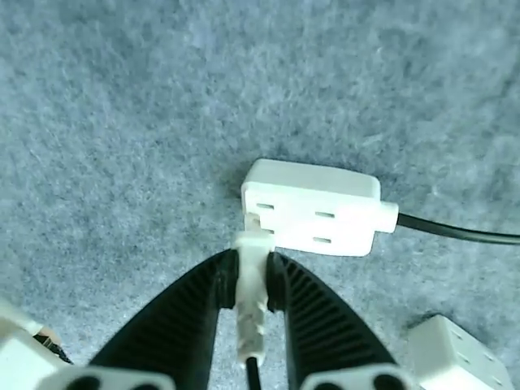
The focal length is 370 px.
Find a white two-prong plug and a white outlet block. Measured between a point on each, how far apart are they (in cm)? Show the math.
White two-prong plug: at (250, 297), depth ≈ 11.9 cm
White outlet block: at (316, 212), depth ≈ 13.1 cm
Difference across the image ≈ 3.6 cm
Depth difference = 13.1 - 11.9 = 1.2 cm
Total distance = sqrt(difference across the image^2 + depth difference^2) = sqrt(3.6^2 + 1.2^2) = 3.8 cm
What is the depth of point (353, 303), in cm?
17.5
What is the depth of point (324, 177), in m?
0.13
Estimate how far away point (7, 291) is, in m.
0.20
